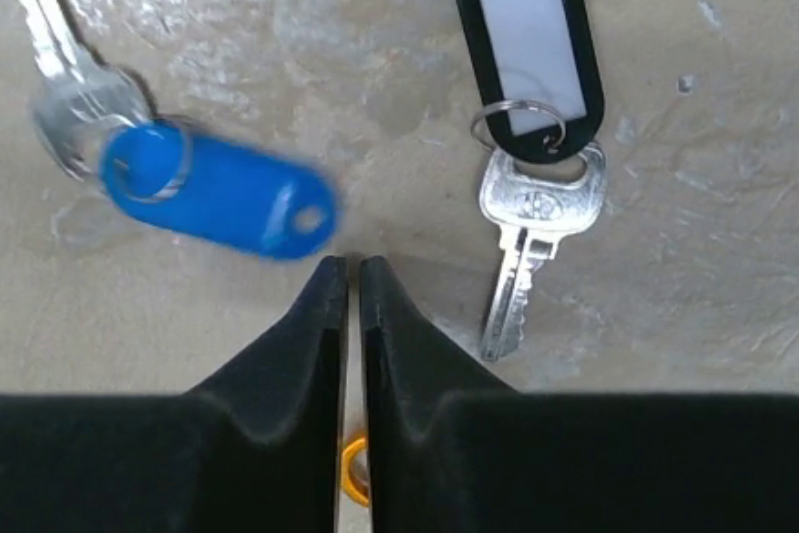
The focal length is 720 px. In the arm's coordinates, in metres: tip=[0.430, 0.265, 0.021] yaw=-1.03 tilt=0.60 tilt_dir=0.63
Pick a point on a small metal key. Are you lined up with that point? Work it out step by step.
Small metal key: at (535, 212)
Where the gripper would land if lowered straight down: (354, 265)
Gap right in the picture: about 0.037 m
Gap up in the picture: about 0.013 m
Picture right, in the arm's axes = (cos(yaw), sin(yaw)) = (cos(-1.03), sin(-1.03)) = (0.515, -0.857)
Picture up, in the arm's axes = (-sin(yaw), cos(yaw)) = (0.857, 0.515)
Move = gap right * picture right + gap up * picture up = 0.037 * (0.515, -0.857) + 0.013 * (0.857, 0.515) = (0.030, -0.025) m
Goal = tip + move = (0.430, 0.265) + (0.030, -0.025) = (0.460, 0.240) m
Distance to move = sqrt(0.030^2 + (-0.025)^2) = 0.039 m
Lined up (within 0.02 m)? 0.039 >= 0.02, so no
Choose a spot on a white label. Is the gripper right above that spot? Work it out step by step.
White label: at (522, 8)
Where the gripper would land if lowered straight down: (354, 265)
Gap right in the picture: about 0.032 m
Gap up in the picture: about 0.053 m
Picture right, in the arm's axes = (cos(yaw), sin(yaw)) = (cos(-1.03), sin(-1.03)) = (0.515, -0.857)
Picture up, in the arm's axes = (-sin(yaw), cos(yaw)) = (0.857, 0.515)
Move = gap right * picture right + gap up * picture up = 0.032 * (0.515, -0.857) + 0.053 * (0.857, 0.515) = (0.062, 0.000) m
Goal = tip + move = (0.430, 0.265) + (0.062, 0.000) = (0.492, 0.265) m
Distance to move = sqrt(0.062^2 + 0.000^2) = 0.062 m
Lined up (within 0.02 m)? 0.062 >= 0.02, so no
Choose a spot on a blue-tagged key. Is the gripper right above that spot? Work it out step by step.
Blue-tagged key: at (183, 181)
Where the gripper would land if lowered straight down: (354, 265)
Gap right in the picture: about -0.033 m
Gap up in the picture: about 0.020 m
Picture right, in the arm's axes = (cos(yaw), sin(yaw)) = (cos(-1.03), sin(-1.03)) = (0.515, -0.857)
Picture up, in the arm's axes = (-sin(yaw), cos(yaw)) = (0.857, 0.515)
Move = gap right * picture right + gap up * picture up = -0.033 * (0.515, -0.857) + 0.020 * (0.857, 0.515) = (0.000, 0.039) m
Goal = tip + move = (0.430, 0.265) + (0.000, 0.039) = (0.430, 0.304) m
Distance to move = sqrt(0.000^2 + 0.039^2) = 0.039 m
Lined up (within 0.02 m)? 0.039 >= 0.02, so no
